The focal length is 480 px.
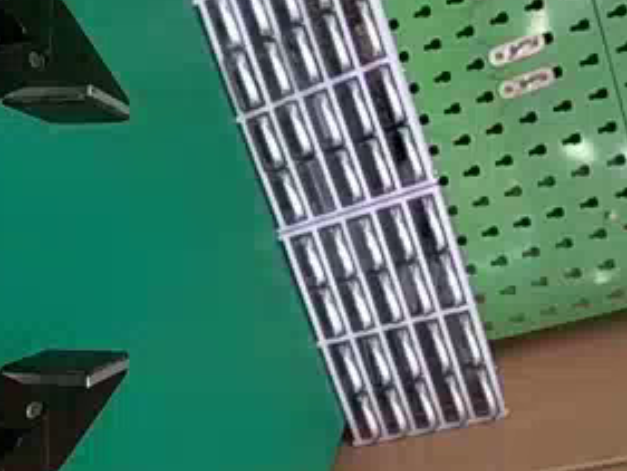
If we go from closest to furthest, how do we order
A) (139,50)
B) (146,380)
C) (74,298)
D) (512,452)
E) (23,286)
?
(23,286)
(74,298)
(146,380)
(139,50)
(512,452)

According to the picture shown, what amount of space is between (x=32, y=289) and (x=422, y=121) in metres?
0.598

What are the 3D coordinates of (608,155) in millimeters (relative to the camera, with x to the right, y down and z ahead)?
(431, -118, 681)

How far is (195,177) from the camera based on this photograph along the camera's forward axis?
51.6cm

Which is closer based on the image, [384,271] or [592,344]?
[384,271]

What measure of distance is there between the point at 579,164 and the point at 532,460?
0.422 m

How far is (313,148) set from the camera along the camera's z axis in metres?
0.633

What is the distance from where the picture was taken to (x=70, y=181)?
1.150 ft

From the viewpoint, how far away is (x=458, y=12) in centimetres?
69.6

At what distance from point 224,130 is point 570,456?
558 millimetres

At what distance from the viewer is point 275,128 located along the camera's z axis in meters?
0.640

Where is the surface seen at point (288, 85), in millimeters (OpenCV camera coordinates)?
(-31, -193, 625)

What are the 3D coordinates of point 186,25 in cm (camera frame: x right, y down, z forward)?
(-15.5, -25.8, 59.8)

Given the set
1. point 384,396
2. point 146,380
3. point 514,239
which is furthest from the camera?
point 514,239

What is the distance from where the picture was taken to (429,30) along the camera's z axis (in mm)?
711

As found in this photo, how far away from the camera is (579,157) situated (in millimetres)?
691

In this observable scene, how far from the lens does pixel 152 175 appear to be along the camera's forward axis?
44.6 centimetres

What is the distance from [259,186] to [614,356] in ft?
1.847

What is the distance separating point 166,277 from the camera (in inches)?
16.59

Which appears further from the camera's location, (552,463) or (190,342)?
(552,463)

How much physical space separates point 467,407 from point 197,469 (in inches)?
15.77

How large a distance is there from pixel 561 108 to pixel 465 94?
13.9 cm

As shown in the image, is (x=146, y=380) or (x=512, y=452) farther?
(x=512, y=452)
